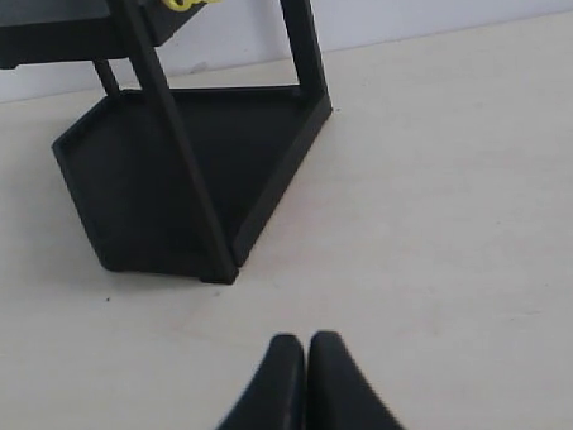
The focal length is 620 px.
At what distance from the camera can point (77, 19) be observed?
0.32m

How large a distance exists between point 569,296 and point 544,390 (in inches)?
2.51

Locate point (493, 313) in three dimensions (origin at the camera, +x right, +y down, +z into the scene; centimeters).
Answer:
(11.4, 5.4, 33.9)

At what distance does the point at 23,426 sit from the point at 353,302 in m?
0.20

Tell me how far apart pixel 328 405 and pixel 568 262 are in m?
0.31

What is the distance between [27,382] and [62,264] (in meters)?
0.11

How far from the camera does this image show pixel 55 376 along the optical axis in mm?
380

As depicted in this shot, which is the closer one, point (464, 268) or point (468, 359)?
point (468, 359)

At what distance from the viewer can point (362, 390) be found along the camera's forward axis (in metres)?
0.09

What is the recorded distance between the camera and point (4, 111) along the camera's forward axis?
2.404 ft

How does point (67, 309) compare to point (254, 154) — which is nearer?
point (67, 309)

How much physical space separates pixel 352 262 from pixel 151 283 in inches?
5.43

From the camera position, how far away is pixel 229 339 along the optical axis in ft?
1.21

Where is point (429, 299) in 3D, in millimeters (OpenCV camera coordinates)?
(83, 49, 358)

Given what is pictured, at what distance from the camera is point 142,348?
0.38 metres

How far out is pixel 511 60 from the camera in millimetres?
559

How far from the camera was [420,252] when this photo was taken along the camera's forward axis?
1.278 ft

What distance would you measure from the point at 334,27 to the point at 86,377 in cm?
43.5

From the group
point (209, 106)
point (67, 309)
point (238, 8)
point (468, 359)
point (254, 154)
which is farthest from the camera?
point (238, 8)

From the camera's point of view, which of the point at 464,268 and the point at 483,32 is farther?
the point at 483,32

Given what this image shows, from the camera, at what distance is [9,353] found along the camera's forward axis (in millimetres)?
405

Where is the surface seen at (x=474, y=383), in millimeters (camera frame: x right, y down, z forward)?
(94, 84, 308)

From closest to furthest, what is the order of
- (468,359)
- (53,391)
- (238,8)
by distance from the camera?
(468,359)
(53,391)
(238,8)
